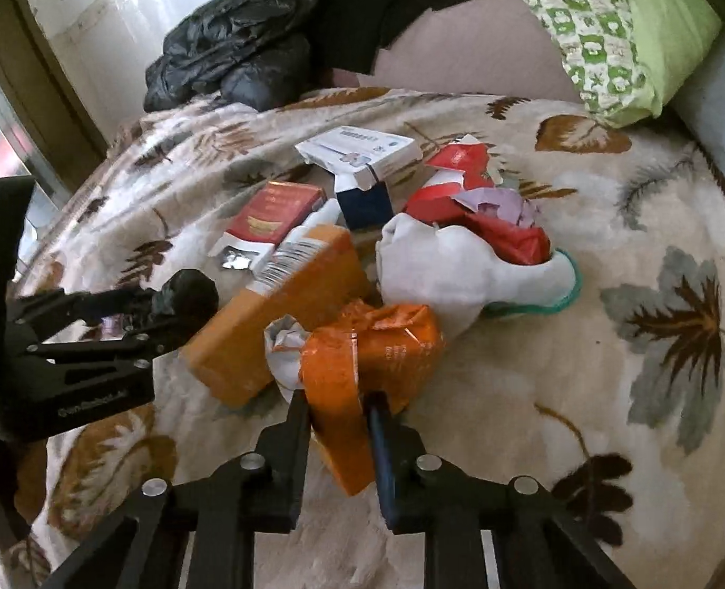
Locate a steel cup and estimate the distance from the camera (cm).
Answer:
No steel cup visible.
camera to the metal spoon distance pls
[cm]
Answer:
No metal spoon in view.
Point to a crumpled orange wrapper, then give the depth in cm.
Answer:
x=373, y=346, 11.5cm
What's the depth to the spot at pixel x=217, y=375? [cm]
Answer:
13.7cm.
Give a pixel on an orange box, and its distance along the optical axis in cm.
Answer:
x=278, y=309, 14.5cm
